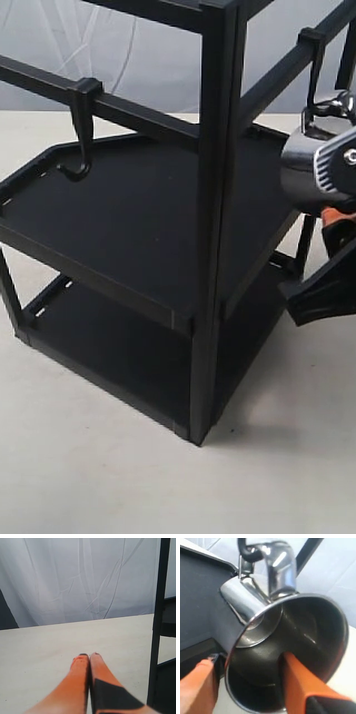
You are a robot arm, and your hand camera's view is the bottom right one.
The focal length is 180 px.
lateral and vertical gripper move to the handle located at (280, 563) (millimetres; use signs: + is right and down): (15, -66)
